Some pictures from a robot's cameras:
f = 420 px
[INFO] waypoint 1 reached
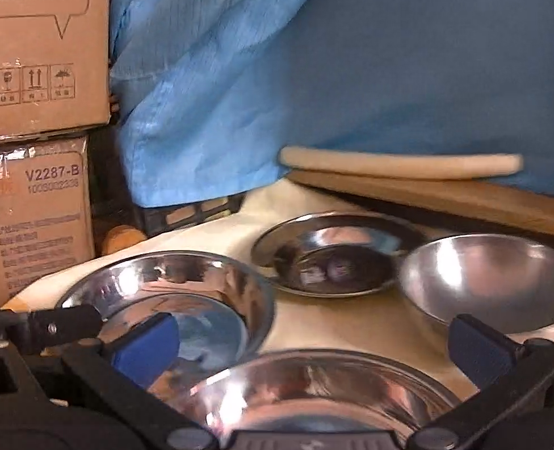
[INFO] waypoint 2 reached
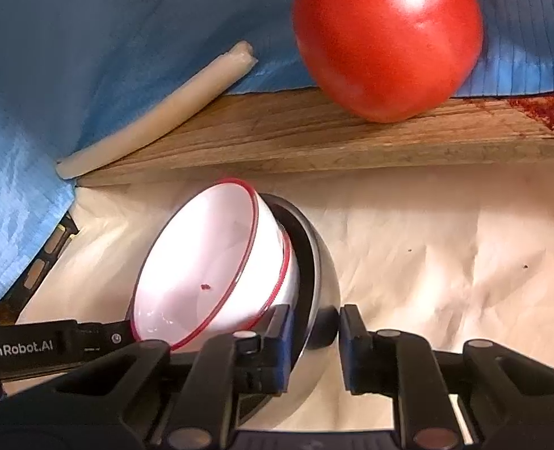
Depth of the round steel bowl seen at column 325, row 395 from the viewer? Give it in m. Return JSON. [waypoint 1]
{"value_m": 0.200}
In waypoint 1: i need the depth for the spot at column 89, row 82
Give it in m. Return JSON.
{"value_m": 0.304}
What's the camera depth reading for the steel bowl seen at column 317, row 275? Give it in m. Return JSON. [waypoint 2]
{"value_m": 0.143}
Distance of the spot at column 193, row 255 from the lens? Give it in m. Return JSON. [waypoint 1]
{"value_m": 0.344}
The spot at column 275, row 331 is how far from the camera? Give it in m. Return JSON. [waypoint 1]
{"value_m": 0.295}
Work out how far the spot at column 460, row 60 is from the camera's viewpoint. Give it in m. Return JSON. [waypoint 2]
{"value_m": 0.123}
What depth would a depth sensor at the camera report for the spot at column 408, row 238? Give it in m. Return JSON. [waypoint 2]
{"value_m": 0.199}
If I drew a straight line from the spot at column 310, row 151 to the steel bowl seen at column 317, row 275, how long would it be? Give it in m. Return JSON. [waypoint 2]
{"value_m": 0.063}
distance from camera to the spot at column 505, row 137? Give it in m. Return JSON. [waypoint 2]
{"value_m": 0.122}
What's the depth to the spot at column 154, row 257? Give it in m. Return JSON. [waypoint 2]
{"value_m": 0.200}
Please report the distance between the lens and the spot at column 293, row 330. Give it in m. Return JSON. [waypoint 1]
{"value_m": 0.295}
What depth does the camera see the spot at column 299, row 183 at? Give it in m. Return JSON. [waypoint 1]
{"value_m": 0.454}
